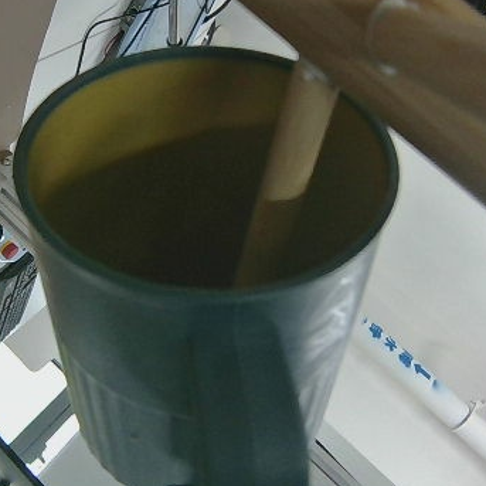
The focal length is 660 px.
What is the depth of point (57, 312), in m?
0.123
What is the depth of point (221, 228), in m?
0.174
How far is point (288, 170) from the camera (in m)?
0.136
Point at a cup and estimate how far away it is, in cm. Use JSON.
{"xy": [201, 376], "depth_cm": 10.0}
